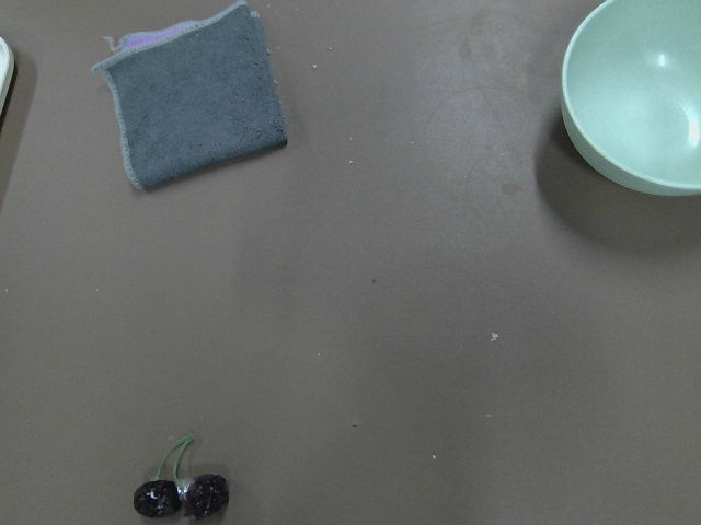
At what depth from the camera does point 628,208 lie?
1.086ft

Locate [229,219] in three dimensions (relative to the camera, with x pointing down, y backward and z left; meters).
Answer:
(-0.030, -0.370, 0.089)

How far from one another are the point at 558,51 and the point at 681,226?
5.85 inches

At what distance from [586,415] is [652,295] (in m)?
0.086

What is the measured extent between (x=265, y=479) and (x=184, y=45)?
328 mm

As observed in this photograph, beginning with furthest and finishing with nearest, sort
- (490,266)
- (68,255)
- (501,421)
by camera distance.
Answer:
1. (68,255)
2. (490,266)
3. (501,421)

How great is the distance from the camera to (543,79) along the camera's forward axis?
14.16 inches

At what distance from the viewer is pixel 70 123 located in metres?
0.408

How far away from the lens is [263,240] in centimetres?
36.2

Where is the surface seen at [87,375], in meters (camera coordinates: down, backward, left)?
(0.082, -0.358, 0.188)

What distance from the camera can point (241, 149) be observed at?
37.0 centimetres

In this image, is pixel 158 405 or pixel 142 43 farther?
pixel 142 43

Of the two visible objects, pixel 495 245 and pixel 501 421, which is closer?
pixel 501 421

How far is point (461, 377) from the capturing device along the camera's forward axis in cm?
32.2

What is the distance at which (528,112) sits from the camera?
356 mm

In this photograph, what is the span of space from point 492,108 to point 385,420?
0.747 feet

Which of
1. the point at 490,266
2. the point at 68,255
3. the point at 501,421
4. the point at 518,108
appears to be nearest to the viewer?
the point at 501,421

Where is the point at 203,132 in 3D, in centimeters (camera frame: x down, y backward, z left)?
(-9.5, -37.6, 11.0)

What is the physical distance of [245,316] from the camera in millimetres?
352

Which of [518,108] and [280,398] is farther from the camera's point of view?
[518,108]

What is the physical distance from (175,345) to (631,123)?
1.129ft

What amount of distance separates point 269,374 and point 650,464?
23.8cm

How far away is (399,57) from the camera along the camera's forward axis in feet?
1.246
